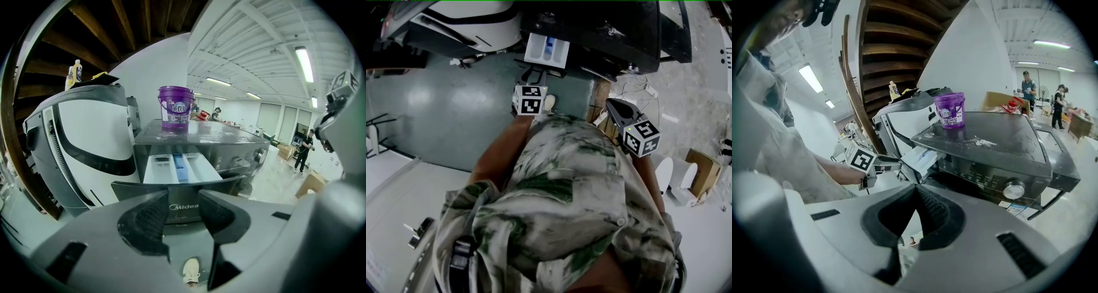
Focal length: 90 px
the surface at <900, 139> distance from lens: 85 cm
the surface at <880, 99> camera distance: 169 cm
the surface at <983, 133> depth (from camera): 34 cm
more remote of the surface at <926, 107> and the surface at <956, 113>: the surface at <926, 107>
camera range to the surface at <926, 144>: 41 cm
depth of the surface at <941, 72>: 140 cm
